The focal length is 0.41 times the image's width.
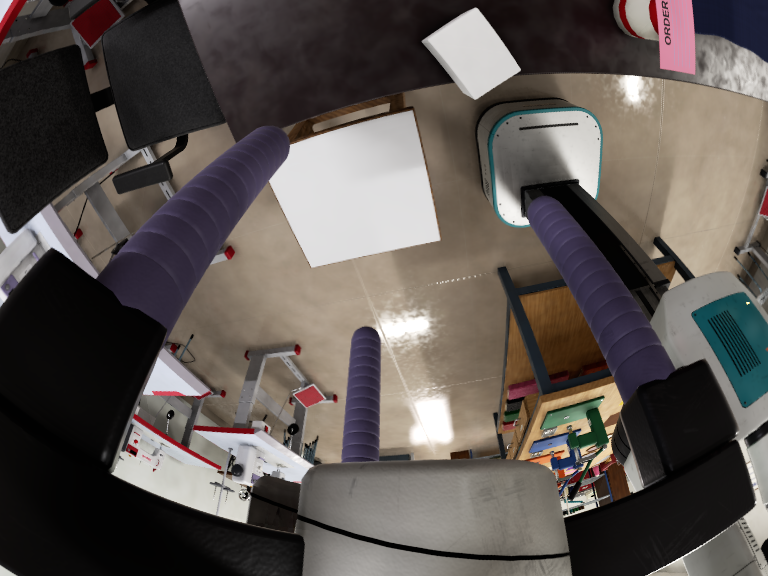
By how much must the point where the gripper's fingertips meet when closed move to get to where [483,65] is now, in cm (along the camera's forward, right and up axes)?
(13.6, 10.5, 22.3)

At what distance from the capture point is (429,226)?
81.2 centimetres

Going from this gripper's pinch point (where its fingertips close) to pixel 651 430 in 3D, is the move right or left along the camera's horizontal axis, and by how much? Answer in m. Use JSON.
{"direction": "right", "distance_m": 0.053}

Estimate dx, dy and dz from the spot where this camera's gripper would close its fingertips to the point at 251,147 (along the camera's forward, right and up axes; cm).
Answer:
(-5.9, -4.4, 1.8)

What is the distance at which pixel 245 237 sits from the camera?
1.56 meters

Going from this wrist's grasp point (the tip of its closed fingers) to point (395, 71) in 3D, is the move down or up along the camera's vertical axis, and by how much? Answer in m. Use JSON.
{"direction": "up", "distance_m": 0.250}

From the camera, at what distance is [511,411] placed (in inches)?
94.42

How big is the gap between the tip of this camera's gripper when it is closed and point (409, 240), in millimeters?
715

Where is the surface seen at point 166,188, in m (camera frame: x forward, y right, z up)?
(1.270, -1.103, 0.504)

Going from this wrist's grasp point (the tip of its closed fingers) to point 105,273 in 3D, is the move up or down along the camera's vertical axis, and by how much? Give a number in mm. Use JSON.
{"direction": "down", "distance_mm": 21}

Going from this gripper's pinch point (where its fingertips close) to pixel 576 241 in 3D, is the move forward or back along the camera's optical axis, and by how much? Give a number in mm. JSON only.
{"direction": "back", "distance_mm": 47}

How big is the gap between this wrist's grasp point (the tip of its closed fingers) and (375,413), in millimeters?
82

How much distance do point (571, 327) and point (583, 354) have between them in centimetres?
41.4

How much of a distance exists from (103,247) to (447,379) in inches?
112.03

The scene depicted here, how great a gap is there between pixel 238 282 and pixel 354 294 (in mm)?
720

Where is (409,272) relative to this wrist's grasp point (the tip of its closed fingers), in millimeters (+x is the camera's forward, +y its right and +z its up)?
(1584, 135, 62)

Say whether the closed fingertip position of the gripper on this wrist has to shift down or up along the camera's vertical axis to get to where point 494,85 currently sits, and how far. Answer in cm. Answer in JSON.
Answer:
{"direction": "up", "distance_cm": 20.7}

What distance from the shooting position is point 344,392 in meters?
2.65

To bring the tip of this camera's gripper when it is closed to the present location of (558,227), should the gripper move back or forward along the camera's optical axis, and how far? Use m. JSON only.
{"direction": "back", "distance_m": 0.038}

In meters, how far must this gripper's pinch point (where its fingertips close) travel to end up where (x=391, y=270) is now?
1.58
